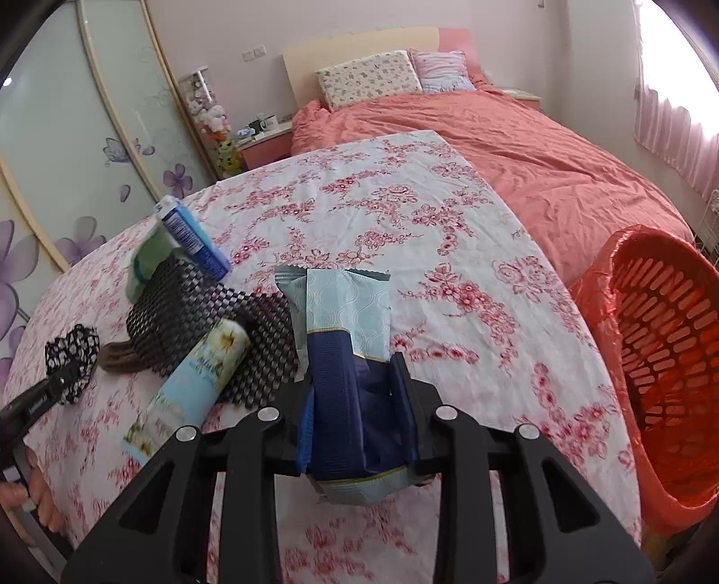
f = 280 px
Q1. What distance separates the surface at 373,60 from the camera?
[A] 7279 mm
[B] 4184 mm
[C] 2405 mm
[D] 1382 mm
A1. [D] 1382 mm

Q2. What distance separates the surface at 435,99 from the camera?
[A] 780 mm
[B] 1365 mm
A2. [B] 1365 mm

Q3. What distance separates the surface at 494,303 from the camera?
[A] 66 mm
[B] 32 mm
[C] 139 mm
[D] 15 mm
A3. [C] 139 mm

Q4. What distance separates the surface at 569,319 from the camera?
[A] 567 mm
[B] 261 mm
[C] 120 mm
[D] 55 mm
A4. [C] 120 mm

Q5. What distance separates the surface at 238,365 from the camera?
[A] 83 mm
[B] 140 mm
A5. [B] 140 mm

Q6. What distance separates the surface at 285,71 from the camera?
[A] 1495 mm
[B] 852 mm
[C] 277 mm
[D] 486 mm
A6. [A] 1495 mm

